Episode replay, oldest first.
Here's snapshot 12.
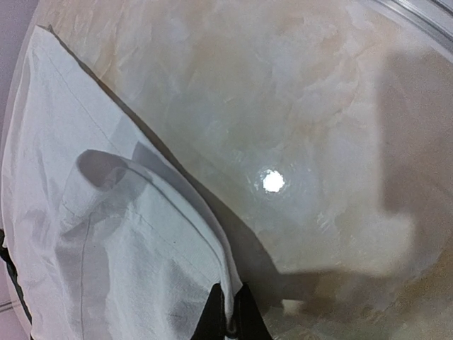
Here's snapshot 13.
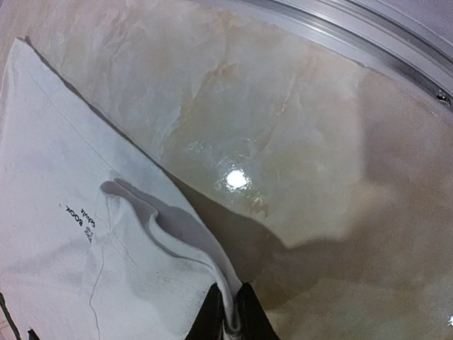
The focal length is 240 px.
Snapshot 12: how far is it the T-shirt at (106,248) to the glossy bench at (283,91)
They're about 0.138 m apart.
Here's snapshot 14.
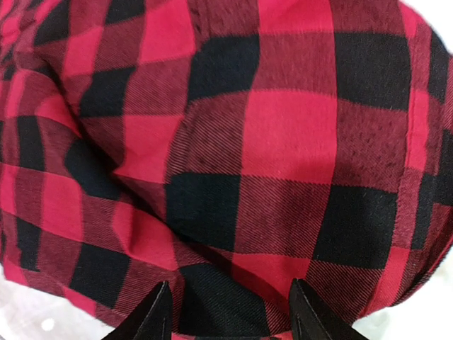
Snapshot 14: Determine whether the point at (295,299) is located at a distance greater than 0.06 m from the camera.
yep
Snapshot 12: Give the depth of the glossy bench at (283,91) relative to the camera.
It's about 0.082 m away.
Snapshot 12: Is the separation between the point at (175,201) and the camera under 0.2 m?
yep
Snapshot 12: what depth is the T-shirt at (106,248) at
The depth is 0.138 m.
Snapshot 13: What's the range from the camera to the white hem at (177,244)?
Close to 0.106 m.
